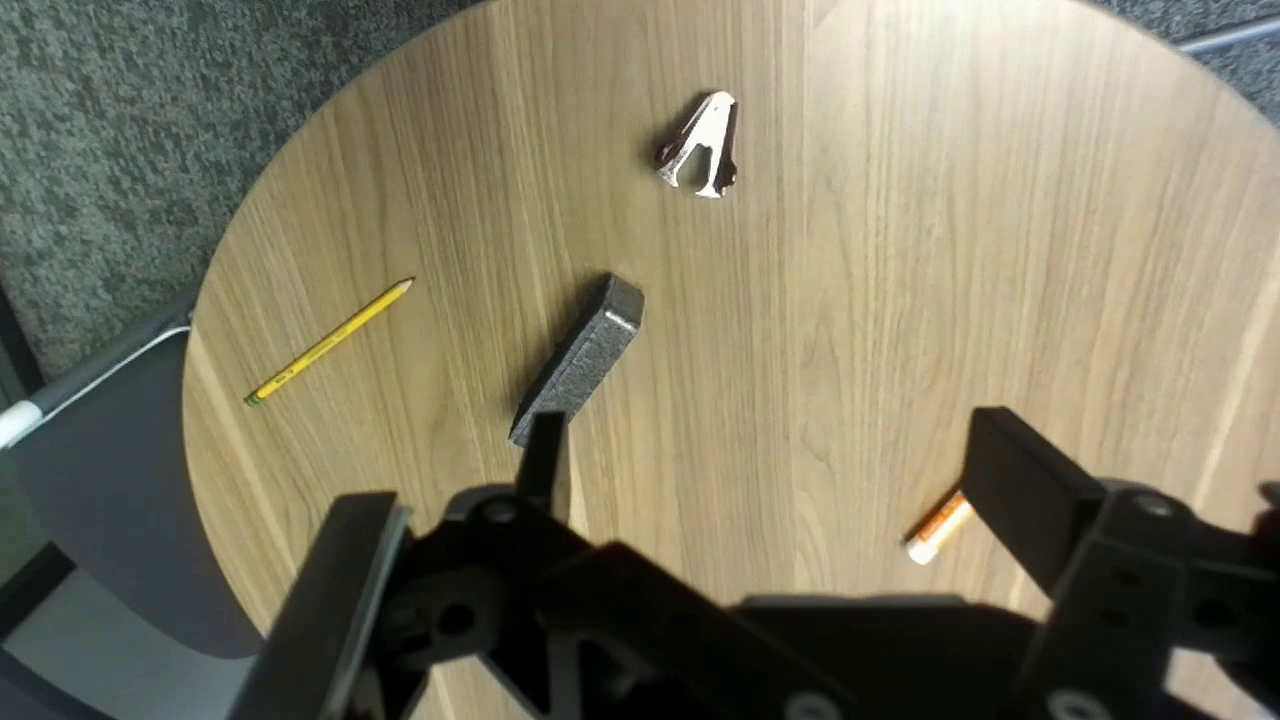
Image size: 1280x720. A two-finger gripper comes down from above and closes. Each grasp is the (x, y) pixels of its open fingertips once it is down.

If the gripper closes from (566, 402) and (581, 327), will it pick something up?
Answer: No

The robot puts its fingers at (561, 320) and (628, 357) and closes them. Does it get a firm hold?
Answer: Yes

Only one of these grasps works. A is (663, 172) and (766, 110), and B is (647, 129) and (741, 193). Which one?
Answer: B

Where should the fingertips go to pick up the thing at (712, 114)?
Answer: [[669, 111], [746, 184]]

